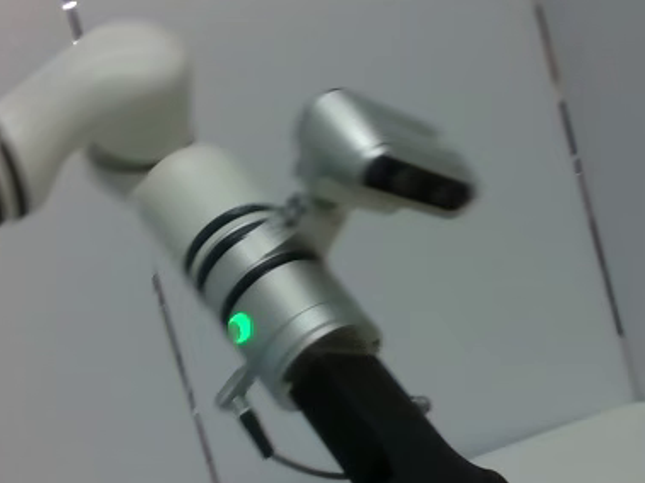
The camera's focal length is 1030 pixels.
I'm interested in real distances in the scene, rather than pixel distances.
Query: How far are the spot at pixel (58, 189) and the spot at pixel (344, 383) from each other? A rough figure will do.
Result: roughly 19 inches
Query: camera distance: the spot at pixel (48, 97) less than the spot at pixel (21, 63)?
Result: yes
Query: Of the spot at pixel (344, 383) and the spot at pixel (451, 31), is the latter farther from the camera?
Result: yes
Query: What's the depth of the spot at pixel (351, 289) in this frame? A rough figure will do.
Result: roughly 36 inches
